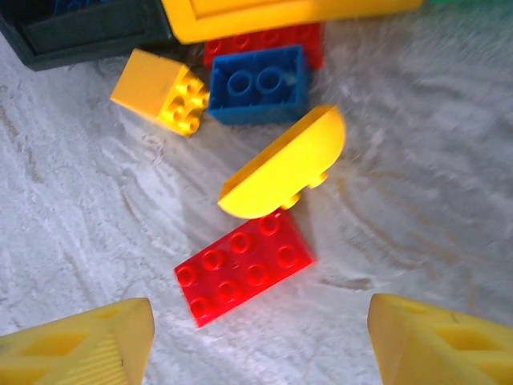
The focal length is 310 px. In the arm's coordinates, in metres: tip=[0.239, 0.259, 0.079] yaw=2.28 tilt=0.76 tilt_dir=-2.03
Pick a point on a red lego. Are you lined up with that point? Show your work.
Red lego: pixel (266, 250)
Where the gripper would land, going straight down: (306, 294)
Offset right in the image ~ -0.013 m
Offset up in the image ~ 0.020 m
Image right, in the arm's axes = (cos(yaw), sin(yaw)) = (cos(2.28), sin(2.28)) = (-0.651, 0.759)
Image up, in the arm's axes = (-sin(yaw), cos(yaw)) = (-0.759, -0.651)
Move = offset right * image right + offset up * image up = -0.013 * (-0.651, 0.759) + 0.020 * (-0.759, -0.651) = (-0.007, -0.023) m
New position = tip + move = (0.239, 0.259) + (-0.007, -0.023) = (0.232, 0.236) m
Distance to move = sqrt((-0.007)**2 + (-0.023)**2) = 0.024 m
Lined up (within 0.02 m)? 0.024 >= 0.02, so no
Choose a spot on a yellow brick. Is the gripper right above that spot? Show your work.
Yellow brick: pixel (157, 87)
Where the gripper would land, going straight down: (306, 294)
Offset right in the image ~ -0.066 m
Offset up in the image ~ 0.106 m
Image right, in the arm's axes = (cos(yaw), sin(yaw)) = (cos(2.28), sin(2.28)) = (-0.651, 0.759)
Image up, in the arm's axes = (-sin(yaw), cos(yaw)) = (-0.759, -0.651)
Move = offset right * image right + offset up * image up = -0.066 * (-0.651, 0.759) + 0.106 * (-0.759, -0.651) = (-0.037, -0.119) m
New position = tip + move = (0.239, 0.259) + (-0.037, -0.119) = (0.202, 0.140) m
Distance to move = sqrt((-0.037)**2 + (-0.119)**2) = 0.125 m
Lined up (within 0.02 m)? 0.125 >= 0.02, so no
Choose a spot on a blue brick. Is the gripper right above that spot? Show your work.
Blue brick: pixel (259, 87)
Where the gripper would land, going straight down: (306, 294)
Offset right in the image ~ -0.013 m
Offset up in the image ~ 0.099 m
Image right, in the arm's axes = (cos(yaw), sin(yaw)) = (cos(2.28), sin(2.28)) = (-0.651, 0.759)
Image up, in the arm's axes = (-sin(yaw), cos(yaw)) = (-0.759, -0.651)
Move = offset right * image right + offset up * image up = -0.013 * (-0.651, 0.759) + 0.099 * (-0.759, -0.651) = (-0.067, -0.074) m
New position = tip + move = (0.239, 0.259) + (-0.067, -0.074) = (0.172, 0.185) m
Distance to move = sqrt((-0.067)**2 + (-0.074)**2) = 0.100 m
Lined up (within 0.02 m)? 0.100 >= 0.02, so no
